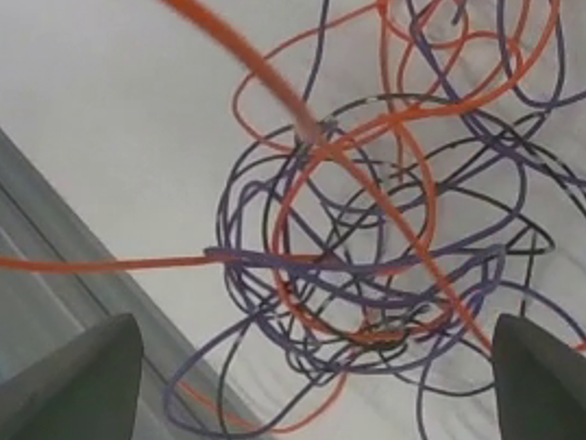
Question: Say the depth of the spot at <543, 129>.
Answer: about 277 millimeters

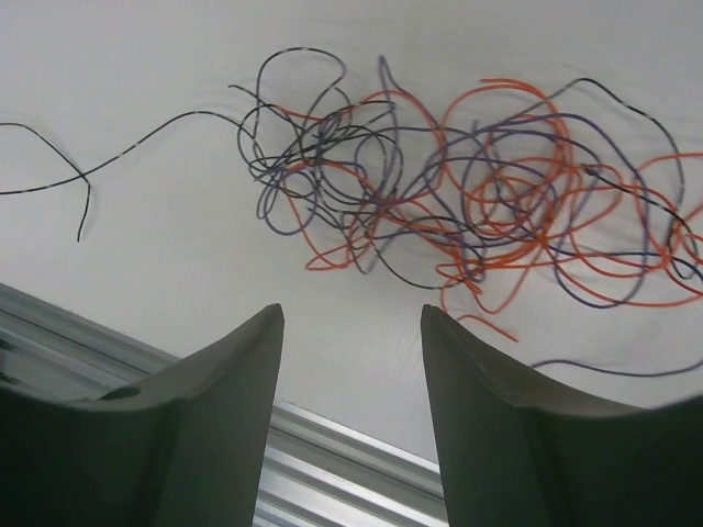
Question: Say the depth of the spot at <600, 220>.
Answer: about 265 millimeters

